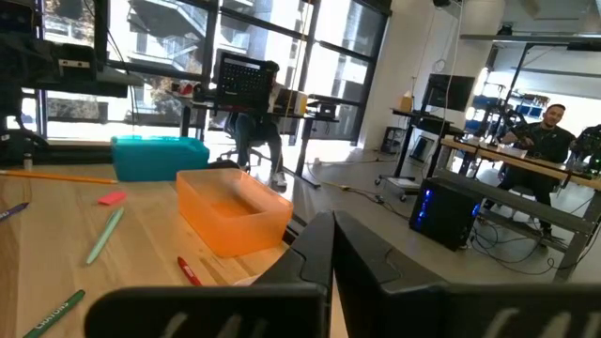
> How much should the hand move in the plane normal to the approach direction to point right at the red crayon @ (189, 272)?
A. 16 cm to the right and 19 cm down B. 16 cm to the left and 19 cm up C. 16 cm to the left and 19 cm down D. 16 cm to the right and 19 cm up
C
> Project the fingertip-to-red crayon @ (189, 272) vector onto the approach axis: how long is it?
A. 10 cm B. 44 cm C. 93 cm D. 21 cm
D
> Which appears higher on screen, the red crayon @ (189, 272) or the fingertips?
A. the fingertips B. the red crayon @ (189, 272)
A
